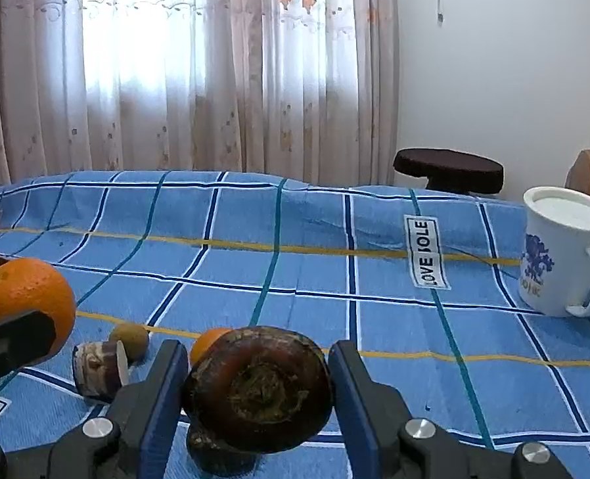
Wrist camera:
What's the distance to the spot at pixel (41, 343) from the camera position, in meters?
0.117 meters.

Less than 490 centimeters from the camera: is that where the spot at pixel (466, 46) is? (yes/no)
Yes.

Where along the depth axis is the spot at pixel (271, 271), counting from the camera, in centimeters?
38.2 centimeters.

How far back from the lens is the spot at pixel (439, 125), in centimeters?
236.4 centimeters.

